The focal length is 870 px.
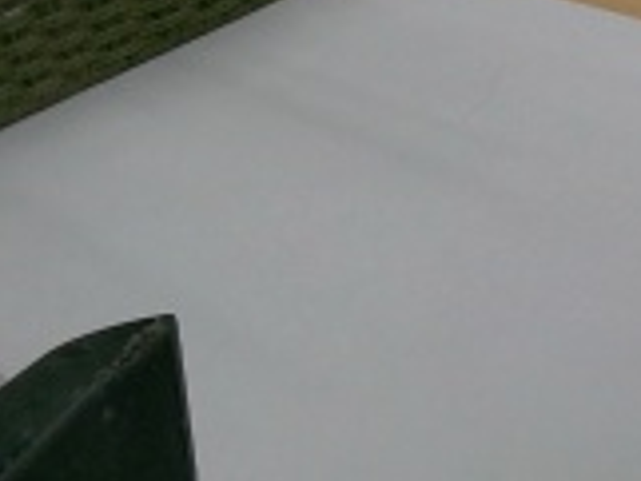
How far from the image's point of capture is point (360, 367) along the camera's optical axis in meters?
0.296

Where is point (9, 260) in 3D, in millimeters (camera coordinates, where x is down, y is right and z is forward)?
(9, -121, 384)

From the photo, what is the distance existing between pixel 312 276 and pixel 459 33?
20.2 centimetres

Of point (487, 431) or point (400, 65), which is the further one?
point (400, 65)

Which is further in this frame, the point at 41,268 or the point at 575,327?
the point at 41,268

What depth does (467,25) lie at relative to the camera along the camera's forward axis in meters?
0.482

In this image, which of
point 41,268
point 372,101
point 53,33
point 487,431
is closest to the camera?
point 487,431

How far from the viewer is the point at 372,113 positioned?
42.6cm

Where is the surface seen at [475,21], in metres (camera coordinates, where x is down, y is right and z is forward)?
(-0.122, 0.087, 0.484)

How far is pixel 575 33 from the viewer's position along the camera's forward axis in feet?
1.487

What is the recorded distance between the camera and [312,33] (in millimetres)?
504

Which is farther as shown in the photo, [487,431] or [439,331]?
[439,331]

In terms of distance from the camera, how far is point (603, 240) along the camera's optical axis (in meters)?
0.321

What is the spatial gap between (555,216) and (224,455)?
15.6 centimetres

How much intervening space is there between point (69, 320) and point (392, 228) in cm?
12.4

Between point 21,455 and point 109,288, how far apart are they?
294 millimetres

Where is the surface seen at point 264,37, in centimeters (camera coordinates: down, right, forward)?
(-11.3, -2.8, 51.1)

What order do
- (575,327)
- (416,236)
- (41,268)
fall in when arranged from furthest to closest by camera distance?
1. (41,268)
2. (416,236)
3. (575,327)

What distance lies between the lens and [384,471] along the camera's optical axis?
0.260 m

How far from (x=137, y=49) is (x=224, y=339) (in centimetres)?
23.4

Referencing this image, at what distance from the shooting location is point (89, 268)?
14.60 inches

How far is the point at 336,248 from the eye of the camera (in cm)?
34.9
